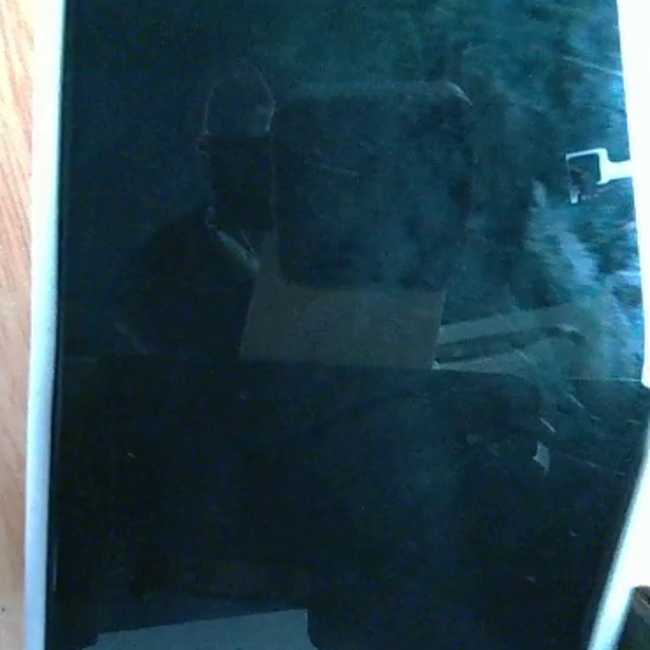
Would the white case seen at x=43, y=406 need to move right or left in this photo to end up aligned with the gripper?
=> right
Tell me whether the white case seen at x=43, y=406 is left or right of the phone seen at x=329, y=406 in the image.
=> left
